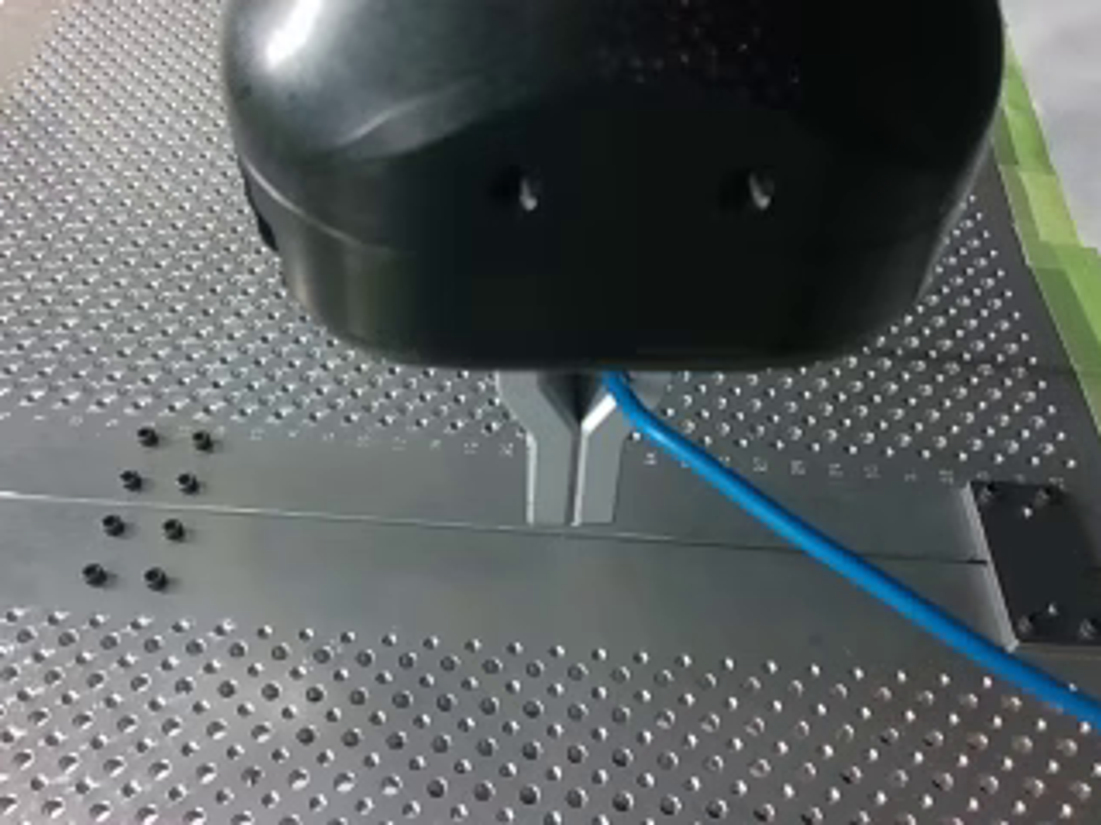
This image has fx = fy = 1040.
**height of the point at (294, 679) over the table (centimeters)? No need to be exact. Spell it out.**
Zero centimetres.

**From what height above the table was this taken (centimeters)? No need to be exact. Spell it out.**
Forty-four centimetres.

